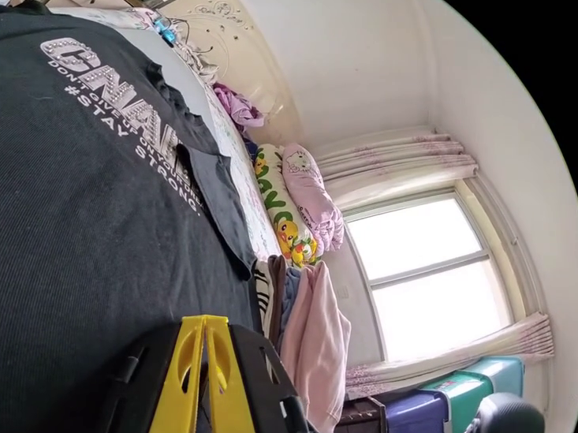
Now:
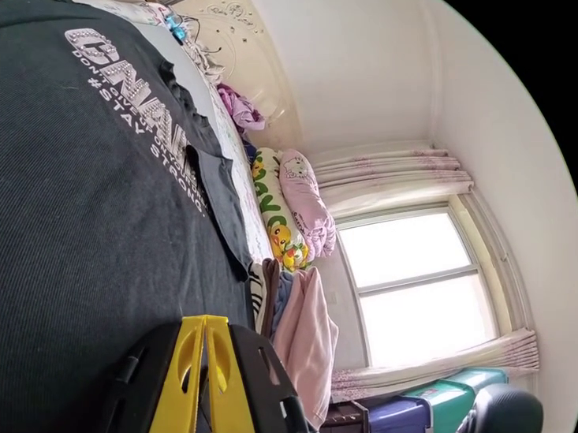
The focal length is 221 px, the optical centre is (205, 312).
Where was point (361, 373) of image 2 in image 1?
[377, 368]
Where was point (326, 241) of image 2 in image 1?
[334, 234]
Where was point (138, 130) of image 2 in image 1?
[121, 133]
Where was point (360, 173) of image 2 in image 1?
[364, 164]
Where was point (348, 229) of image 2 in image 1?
[356, 221]
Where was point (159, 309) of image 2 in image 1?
[145, 314]
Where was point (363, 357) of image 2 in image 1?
[378, 352]
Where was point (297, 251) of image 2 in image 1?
[306, 247]
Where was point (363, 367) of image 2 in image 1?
[379, 362]
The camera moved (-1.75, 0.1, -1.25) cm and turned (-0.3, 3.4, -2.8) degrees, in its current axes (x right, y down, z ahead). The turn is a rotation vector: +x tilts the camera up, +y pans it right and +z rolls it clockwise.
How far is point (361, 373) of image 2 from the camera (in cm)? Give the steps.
Same point in image 1: (377, 368)
Lens distortion: too large to triangulate
Estimated depth ≈ 132.8 cm
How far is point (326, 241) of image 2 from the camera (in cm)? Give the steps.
Same point in image 1: (334, 234)
Lens distortion: too large to triangulate
Estimated depth ≈ 149.1 cm
